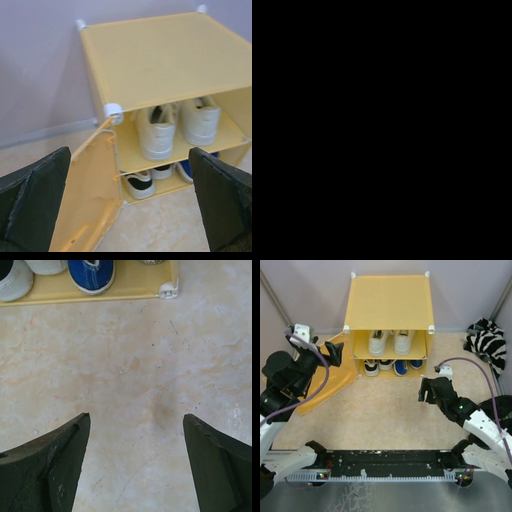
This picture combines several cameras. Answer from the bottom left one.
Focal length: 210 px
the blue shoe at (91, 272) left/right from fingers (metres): 0.059 left
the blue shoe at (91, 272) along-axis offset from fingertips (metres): 0.192
